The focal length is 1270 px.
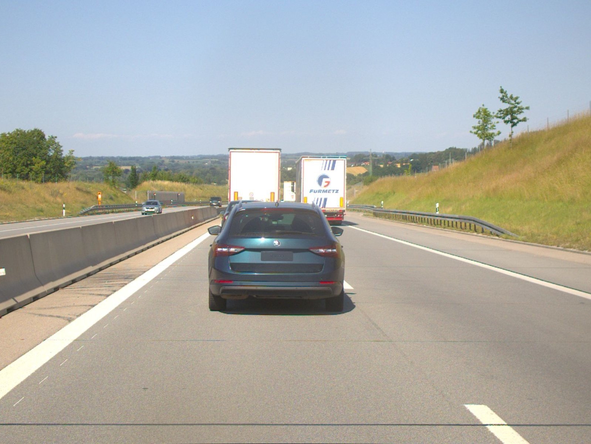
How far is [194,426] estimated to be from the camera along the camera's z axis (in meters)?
8.39

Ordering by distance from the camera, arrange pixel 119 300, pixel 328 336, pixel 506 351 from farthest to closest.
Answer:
pixel 119 300 > pixel 328 336 > pixel 506 351

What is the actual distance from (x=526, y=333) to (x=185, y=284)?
28.4 feet

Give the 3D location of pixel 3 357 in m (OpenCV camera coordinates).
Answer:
(-2.77, 1.28, 11.95)

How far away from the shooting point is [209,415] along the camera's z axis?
874 centimetres

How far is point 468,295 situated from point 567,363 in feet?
25.9

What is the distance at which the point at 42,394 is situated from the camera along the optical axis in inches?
382

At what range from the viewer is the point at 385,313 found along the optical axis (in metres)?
16.6

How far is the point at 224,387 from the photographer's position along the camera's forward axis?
10.1 m

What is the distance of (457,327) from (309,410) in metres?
6.09

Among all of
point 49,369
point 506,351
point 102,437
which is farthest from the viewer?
point 506,351

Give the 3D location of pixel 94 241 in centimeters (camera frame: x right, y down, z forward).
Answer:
(-420, 40, 2635)

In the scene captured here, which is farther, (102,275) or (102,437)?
(102,275)

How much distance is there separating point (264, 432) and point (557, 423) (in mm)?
2018

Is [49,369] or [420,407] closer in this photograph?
[420,407]

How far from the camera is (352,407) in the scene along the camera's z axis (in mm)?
9171

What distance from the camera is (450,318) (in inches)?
632

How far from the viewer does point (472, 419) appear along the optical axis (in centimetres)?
872

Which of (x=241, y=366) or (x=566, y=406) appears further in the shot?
(x=241, y=366)

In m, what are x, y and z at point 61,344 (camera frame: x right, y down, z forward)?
(-2.39, 1.24, 12.90)

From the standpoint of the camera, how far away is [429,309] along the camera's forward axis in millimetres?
17388

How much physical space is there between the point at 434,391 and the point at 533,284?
42.7 ft

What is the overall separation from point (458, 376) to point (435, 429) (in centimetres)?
252
